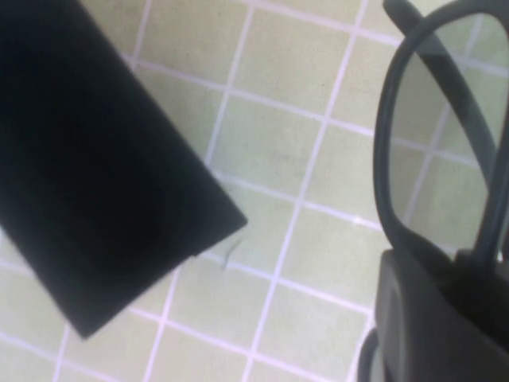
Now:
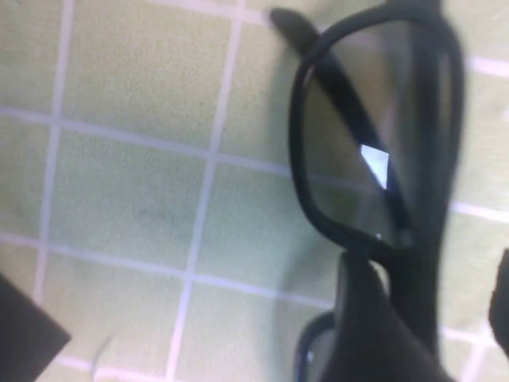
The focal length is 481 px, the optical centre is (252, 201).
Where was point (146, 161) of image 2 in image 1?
[282, 120]
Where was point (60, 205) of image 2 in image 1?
[221, 145]
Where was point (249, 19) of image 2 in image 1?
[361, 34]
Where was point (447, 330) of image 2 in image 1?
hidden
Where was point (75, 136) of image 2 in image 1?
[238, 100]
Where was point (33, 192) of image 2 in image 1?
[205, 134]
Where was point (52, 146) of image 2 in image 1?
[222, 105]
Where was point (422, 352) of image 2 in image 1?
on the gripper
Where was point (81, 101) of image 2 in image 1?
[246, 78]
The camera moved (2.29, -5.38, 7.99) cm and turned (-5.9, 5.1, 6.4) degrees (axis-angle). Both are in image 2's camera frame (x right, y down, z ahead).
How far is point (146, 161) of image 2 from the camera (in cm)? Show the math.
In image 1: (282, 120)
Lens distortion: small
With the camera's turn undone = (282, 120) rotated by (5.9, -5.1, -6.4) degrees = (227, 68)
Shift in y = 68 - 161 = -93 px
Pixels from centre = 68 - 201 = -133 px
Depth = (focal length * move down - pixels from centre * move ahead) / shift = (481 * (-5.38) - (-133) * 7.99) / (-93) = (-2587.78 - (-1062.67)) / (-93) = -1525.11 / (-93) = 16.4 cm
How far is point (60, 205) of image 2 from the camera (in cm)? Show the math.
In image 1: (221, 145)
Lens distortion: small
With the camera's turn undone = (221, 145) rotated by (5.9, -5.1, -6.4) degrees = (168, 100)
Shift in x = 168 - 60 = 108 px
Pixels from centre = 168 - 252 = -84 px
Depth = (focal length * move right - pixels from centre * move ahead) / shift = (481 * 2.29 - (-84) * 7.99) / 108 = (1101.49 - (-671.16)) / 108 = 1772.65 / 108 = 16.4 cm
